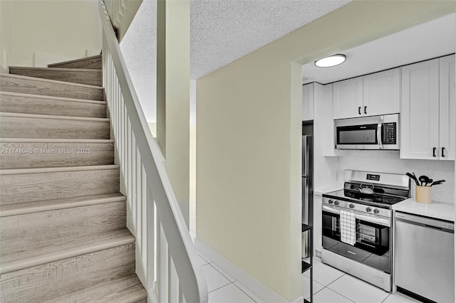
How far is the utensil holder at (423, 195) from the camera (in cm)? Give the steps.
Edges: (423, 186), (423, 203)
True size ≈ 19.1 cm
Size in the image = 203 - 186 = 17 px
Focal length ≈ 240 px
Depth = focal length * true size / size in the image = 240 * 19.1 / 17 = 269.6 cm
